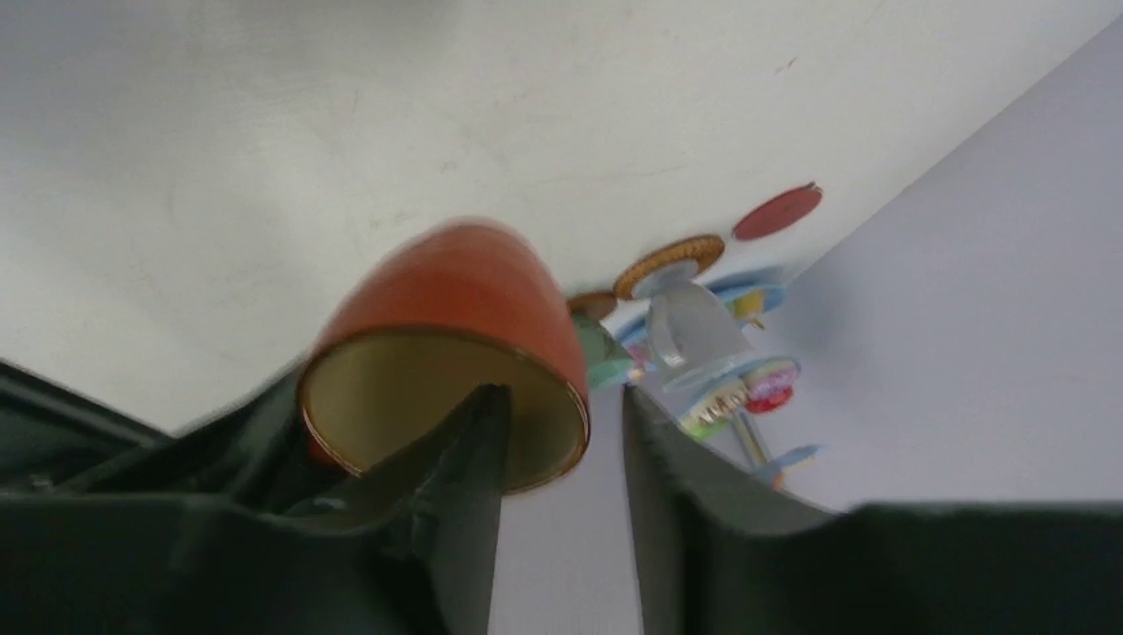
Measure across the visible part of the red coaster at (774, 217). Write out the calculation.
Physical span ≈ 8.4 cm
Opposite edges: (734, 236), (821, 192)
Span in pixels = √((821 − 734)² + (236 − 192)²) = 97 px
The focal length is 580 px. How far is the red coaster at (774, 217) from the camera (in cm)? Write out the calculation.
Distance from the camera = focal length × physical span / span in pixels = 580 × 8.4 / 97 = 50.2 cm
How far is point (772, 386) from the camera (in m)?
0.655
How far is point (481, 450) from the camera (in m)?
0.103
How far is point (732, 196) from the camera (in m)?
0.444
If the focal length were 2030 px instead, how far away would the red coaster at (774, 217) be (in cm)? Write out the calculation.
Distance from the camera = focal length × physical span / span in pixels = 2030 × 8.4 / 97 = 175.8 cm
